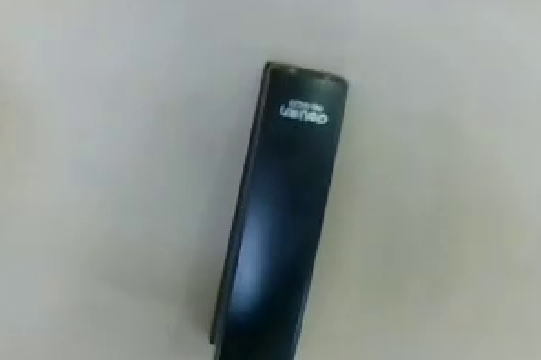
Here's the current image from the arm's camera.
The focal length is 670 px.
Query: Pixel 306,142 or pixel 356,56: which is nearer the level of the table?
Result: pixel 356,56
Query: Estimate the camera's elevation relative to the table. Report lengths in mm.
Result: 261
